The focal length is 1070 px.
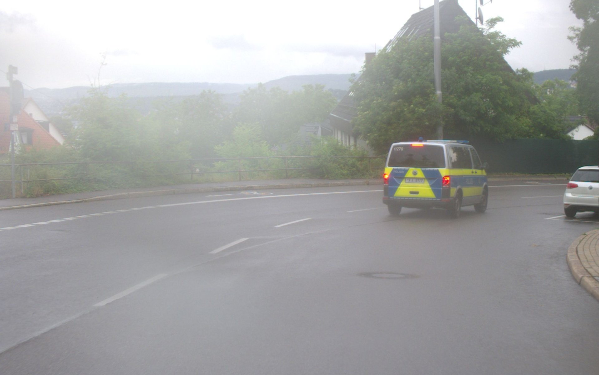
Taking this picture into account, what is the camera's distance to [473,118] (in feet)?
154

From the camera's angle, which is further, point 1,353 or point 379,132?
point 379,132

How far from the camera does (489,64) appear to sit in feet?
165

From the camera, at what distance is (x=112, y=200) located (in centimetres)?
2921

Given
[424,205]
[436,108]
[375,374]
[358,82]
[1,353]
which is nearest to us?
[375,374]

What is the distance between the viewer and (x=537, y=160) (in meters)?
52.2

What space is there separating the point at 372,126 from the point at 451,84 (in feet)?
12.9

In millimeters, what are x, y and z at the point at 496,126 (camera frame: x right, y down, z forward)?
(9109, -2619, 48912)

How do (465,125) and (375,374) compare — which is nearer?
(375,374)

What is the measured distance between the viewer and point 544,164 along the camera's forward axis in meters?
52.7

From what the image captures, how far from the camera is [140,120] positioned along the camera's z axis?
109ft

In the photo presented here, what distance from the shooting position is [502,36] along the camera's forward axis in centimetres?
4997

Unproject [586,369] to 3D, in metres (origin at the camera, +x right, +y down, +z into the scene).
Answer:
(2.25, 1.43, 8.30)

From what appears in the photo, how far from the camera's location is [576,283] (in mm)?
14487

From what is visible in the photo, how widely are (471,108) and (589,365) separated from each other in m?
39.7

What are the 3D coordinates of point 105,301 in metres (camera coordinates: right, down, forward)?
(-2.11, 1.28, 11.79)

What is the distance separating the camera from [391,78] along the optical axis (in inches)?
1947

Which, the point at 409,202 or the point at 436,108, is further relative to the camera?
the point at 436,108

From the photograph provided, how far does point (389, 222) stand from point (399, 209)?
556 millimetres

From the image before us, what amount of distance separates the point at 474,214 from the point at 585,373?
918 inches

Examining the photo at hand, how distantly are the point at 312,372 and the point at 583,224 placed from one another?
2173 centimetres

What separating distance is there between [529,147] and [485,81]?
5473mm

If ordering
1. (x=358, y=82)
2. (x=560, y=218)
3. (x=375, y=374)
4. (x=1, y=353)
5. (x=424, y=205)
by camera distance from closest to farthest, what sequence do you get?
(x=375, y=374) → (x=1, y=353) → (x=424, y=205) → (x=560, y=218) → (x=358, y=82)
